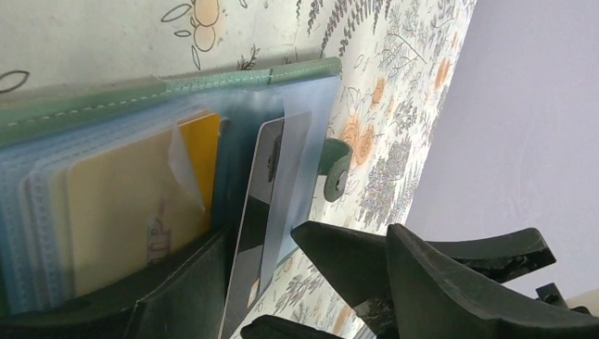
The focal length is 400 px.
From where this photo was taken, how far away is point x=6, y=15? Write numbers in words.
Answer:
Seventy-one millimetres
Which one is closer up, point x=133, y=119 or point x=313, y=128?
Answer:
Point x=133, y=119
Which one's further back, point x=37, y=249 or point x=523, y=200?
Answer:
Point x=523, y=200
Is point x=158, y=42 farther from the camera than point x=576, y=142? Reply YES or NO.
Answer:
NO
